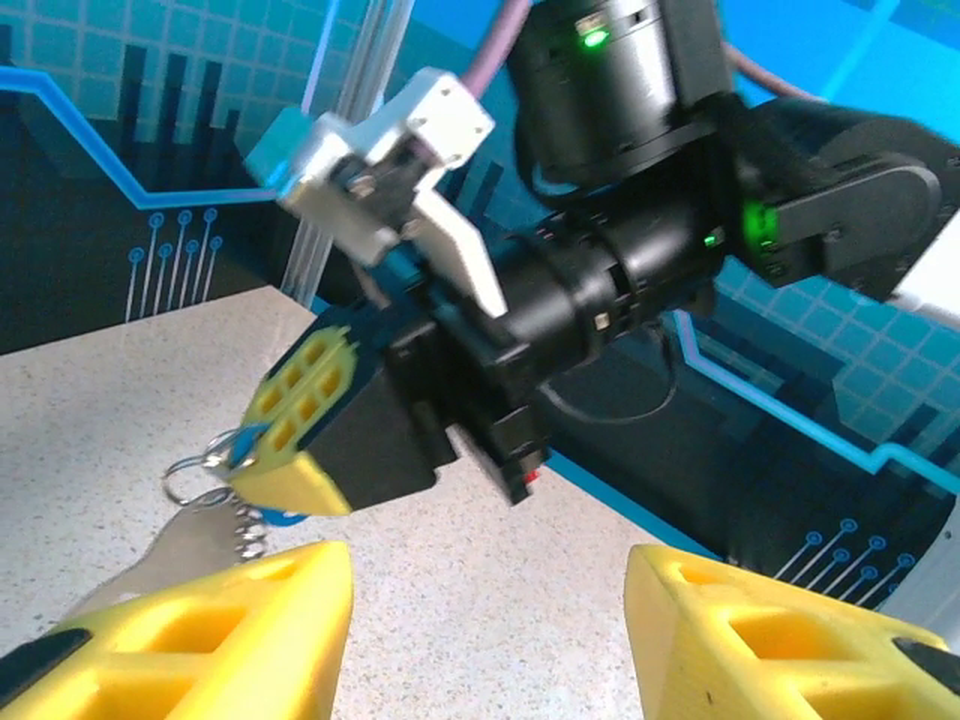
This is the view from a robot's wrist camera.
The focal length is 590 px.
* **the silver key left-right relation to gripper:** left
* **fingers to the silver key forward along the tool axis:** 86 mm
